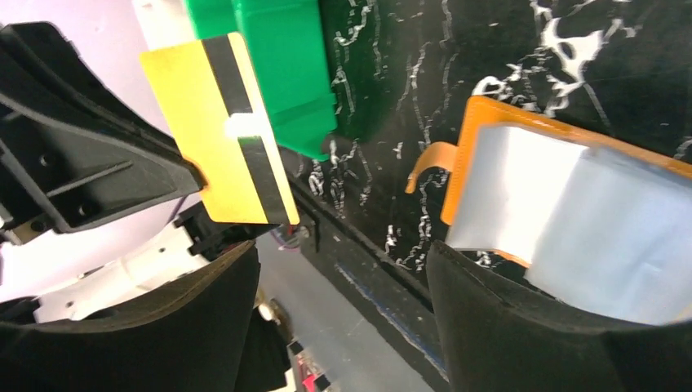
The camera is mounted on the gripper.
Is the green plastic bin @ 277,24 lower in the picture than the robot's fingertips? no
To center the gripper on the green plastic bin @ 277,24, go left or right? left
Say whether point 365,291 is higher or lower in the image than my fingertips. lower
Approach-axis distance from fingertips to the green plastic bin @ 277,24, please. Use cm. ~20.8 centimeters
